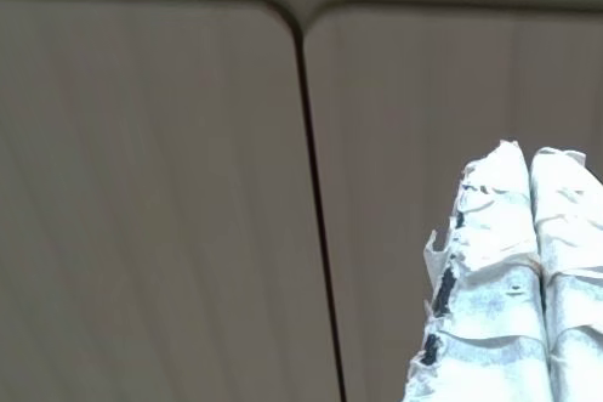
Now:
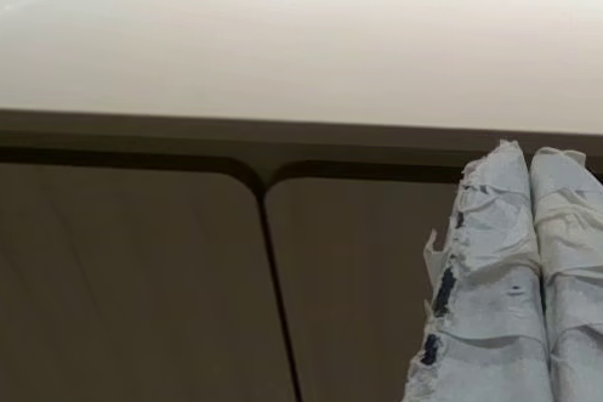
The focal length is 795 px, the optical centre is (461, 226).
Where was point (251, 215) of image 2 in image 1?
[288, 67]
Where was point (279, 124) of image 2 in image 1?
out of view
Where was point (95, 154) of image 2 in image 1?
out of view
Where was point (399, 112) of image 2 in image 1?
out of view
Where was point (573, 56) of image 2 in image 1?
out of view
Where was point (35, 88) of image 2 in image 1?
out of view
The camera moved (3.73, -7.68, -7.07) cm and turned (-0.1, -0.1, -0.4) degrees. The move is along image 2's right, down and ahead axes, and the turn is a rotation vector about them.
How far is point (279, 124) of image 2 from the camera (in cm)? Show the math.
In image 1: out of view, so can't triangulate
Depth ≈ 42.9 cm
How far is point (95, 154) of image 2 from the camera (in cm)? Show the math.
In image 1: out of view, so can't triangulate
Depth ≈ 45.8 cm
